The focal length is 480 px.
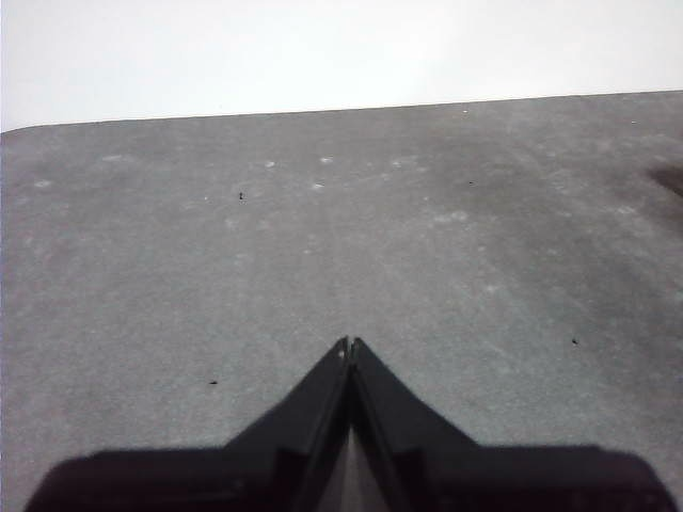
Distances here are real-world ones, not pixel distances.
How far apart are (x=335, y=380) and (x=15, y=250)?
40.1 centimetres

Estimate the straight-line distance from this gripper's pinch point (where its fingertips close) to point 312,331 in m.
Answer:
0.180

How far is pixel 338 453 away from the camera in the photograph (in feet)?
0.367

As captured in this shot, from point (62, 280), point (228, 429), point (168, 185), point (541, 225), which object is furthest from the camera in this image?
point (168, 185)

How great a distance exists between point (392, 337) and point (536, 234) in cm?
18.2

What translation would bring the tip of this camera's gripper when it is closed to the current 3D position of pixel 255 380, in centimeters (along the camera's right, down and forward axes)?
(-5.3, 4.4, 14.3)

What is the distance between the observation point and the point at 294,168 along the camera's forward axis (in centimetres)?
53.7

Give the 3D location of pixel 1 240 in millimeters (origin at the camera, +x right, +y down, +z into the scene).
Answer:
(-294, -14, 411)

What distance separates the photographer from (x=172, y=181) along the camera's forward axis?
510mm

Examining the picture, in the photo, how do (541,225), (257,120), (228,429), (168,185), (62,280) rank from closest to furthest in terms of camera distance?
(228,429), (62,280), (541,225), (168,185), (257,120)

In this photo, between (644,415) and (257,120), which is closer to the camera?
(644,415)

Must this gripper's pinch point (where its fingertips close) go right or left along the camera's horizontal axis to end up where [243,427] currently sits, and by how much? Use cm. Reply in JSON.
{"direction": "left", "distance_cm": 5.4}

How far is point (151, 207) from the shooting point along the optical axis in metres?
0.460

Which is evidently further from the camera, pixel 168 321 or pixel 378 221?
pixel 378 221

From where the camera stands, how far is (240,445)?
7.9 centimetres

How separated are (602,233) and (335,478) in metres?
0.376

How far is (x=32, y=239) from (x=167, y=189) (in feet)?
0.422

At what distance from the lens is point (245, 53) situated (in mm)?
658

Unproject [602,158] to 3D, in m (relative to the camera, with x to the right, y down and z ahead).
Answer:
(0.282, -0.110, 0.544)

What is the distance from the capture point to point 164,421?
9.97 inches

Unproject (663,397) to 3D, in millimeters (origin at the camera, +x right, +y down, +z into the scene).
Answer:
(169, 76, 262)

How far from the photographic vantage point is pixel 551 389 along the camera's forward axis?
0.268 m

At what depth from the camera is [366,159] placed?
555 millimetres

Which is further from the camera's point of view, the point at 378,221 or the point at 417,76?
the point at 417,76

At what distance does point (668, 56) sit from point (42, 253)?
0.869m

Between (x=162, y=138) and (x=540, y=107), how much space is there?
52.6 cm

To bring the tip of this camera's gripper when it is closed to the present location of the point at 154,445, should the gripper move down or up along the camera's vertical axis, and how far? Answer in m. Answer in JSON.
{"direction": "down", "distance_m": 0.067}
